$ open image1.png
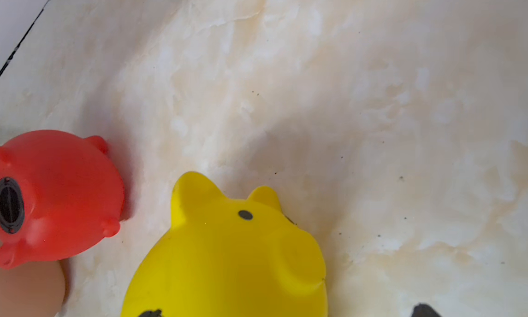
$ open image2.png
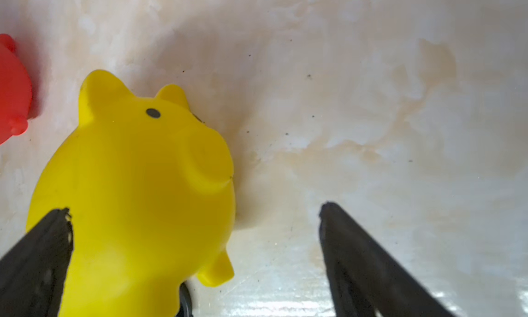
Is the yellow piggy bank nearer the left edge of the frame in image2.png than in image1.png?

Yes.

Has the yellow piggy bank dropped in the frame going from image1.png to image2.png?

No.

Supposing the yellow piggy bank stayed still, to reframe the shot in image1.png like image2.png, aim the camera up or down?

Down.

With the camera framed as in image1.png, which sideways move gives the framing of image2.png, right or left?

Right.

